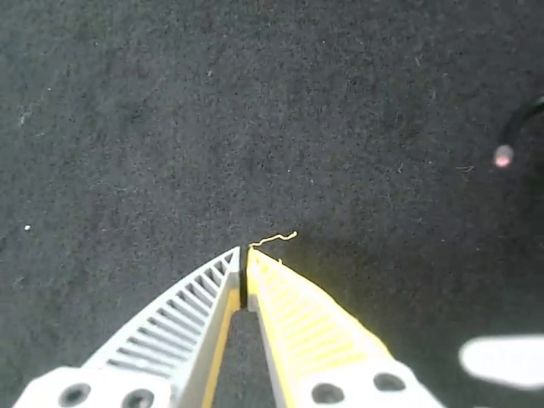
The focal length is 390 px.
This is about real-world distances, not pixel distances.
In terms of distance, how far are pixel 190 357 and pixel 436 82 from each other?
126 mm

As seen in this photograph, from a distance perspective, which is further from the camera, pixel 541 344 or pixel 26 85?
pixel 26 85

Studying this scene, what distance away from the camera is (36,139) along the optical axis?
0.568 feet

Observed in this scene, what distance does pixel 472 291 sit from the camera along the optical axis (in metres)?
0.13

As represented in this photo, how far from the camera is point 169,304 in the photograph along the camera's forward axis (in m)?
0.10

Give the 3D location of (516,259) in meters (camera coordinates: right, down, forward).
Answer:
(0.084, 0.020, 0.128)

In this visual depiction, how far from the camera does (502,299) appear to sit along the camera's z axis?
0.13 meters

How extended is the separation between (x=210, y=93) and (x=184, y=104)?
12mm

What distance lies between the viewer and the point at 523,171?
0.435 feet

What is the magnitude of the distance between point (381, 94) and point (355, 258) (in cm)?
6.2

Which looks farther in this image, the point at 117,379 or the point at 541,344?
the point at 541,344

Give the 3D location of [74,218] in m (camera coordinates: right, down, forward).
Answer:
(-0.079, 0.008, 0.163)

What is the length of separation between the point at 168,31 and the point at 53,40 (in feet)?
0.19

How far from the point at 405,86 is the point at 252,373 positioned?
119mm

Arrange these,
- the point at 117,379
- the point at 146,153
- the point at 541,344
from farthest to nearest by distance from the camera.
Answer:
the point at 146,153, the point at 541,344, the point at 117,379

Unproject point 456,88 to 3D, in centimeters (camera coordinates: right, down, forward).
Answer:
(7.0, -4.0, 14.1)

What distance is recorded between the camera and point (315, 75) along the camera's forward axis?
15.3 cm

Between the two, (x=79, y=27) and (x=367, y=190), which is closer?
(x=367, y=190)

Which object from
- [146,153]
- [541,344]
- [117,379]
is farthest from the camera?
[146,153]

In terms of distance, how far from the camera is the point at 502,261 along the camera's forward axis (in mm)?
129

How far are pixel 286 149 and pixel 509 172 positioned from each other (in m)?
0.08

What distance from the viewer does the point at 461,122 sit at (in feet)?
0.46

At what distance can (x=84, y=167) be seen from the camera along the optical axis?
0.17 meters
